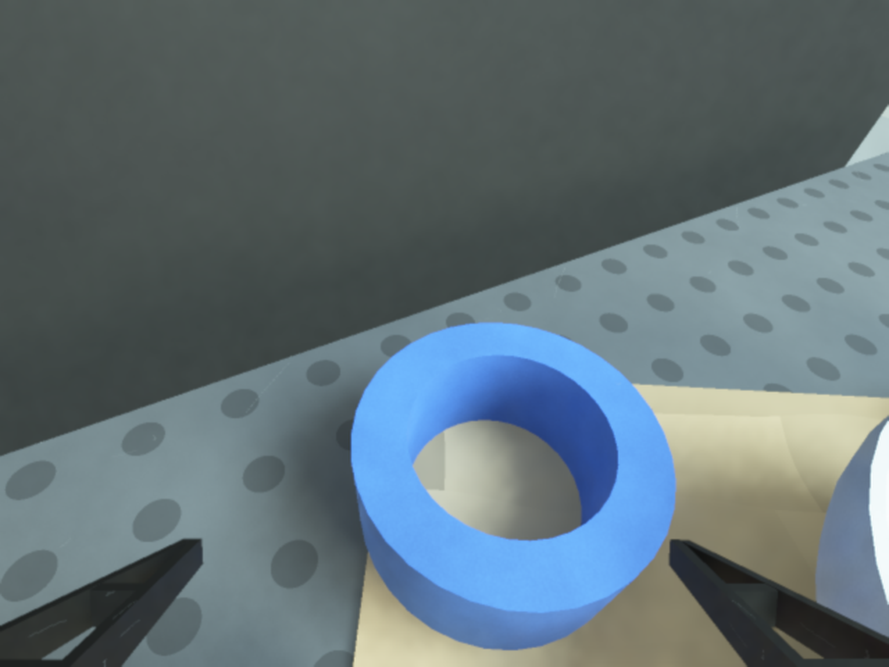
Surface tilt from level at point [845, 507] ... 84°
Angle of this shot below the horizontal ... 45°
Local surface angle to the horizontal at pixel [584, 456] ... 90°
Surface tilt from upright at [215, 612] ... 90°
